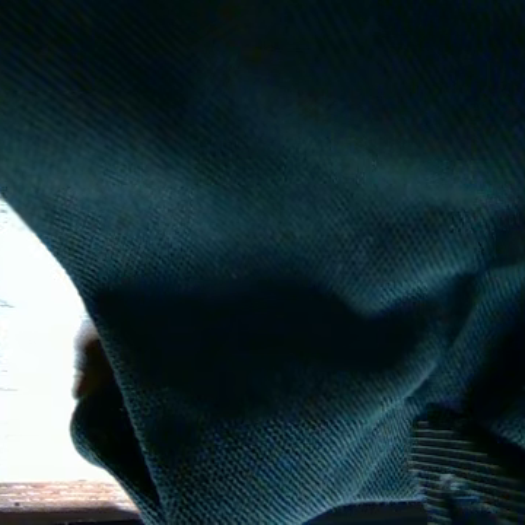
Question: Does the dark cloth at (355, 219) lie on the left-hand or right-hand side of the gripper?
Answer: Should be right.

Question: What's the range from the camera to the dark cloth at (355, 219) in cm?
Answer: Close to 7.3 centimeters.

